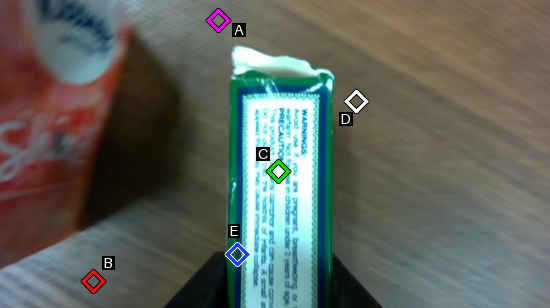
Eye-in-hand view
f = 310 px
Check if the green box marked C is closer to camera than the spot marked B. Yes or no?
yes
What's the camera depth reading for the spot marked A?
10.4 cm from the camera.
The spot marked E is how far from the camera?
Roughly 7.1 cm.
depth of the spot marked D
Depth: 10.7 cm.
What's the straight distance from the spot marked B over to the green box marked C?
Close to 8.2 cm.
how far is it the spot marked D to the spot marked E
Around 6.5 cm, point to point.
